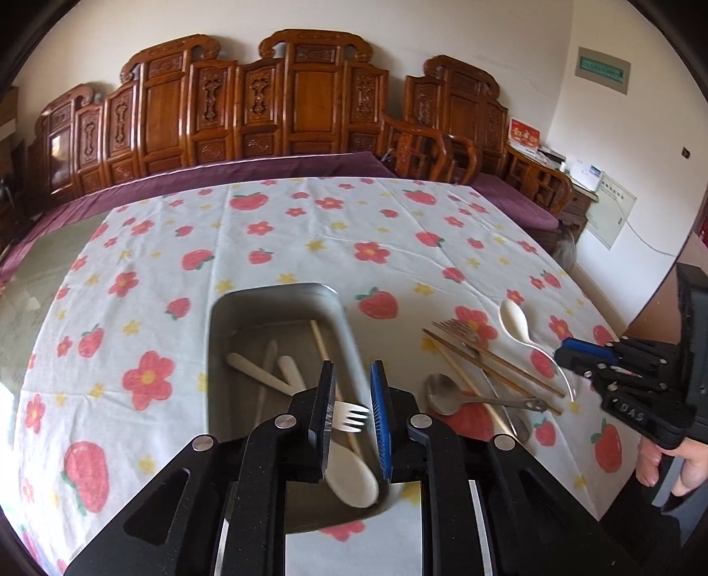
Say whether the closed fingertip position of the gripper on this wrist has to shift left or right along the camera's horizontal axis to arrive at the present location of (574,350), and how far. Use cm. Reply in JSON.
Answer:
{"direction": "right", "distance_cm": 18.6}

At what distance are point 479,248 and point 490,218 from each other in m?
0.186

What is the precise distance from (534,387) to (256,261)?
0.401 meters

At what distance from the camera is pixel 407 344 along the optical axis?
0.294 m

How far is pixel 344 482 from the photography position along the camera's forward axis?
6.75 inches

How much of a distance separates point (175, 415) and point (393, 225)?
1.444ft

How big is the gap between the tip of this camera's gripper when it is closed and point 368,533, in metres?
0.149

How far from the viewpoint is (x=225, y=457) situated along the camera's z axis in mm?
65

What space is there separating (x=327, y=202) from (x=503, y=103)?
5.144ft

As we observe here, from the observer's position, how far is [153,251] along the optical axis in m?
0.354

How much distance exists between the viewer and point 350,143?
3.694 feet

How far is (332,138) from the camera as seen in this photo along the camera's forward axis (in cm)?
109.2

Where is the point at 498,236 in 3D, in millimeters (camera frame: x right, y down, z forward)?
(314, -140, 521)

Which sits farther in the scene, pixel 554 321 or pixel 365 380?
pixel 554 321

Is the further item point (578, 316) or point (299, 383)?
point (578, 316)

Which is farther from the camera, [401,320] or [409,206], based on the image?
[409,206]

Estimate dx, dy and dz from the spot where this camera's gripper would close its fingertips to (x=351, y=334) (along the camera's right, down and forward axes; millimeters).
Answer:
(-2, -8, 95)

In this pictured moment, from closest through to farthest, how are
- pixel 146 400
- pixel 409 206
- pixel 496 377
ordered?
pixel 146 400 → pixel 496 377 → pixel 409 206

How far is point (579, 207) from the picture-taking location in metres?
1.180

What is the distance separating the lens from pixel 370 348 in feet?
0.934

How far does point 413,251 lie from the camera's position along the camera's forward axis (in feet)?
1.394

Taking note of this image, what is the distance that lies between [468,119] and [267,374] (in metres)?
1.594

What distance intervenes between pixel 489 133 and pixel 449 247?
4.395 feet

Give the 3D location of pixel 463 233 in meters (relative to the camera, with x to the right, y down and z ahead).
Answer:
(0.218, -0.135, 0.499)

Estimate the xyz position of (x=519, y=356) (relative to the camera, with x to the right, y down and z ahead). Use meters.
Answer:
(0.213, 0.070, 0.299)

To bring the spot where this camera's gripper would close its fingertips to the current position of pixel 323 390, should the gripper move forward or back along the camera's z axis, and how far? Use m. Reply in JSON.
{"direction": "back", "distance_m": 0.036}

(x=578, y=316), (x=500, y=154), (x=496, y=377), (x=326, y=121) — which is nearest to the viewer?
(x=496, y=377)
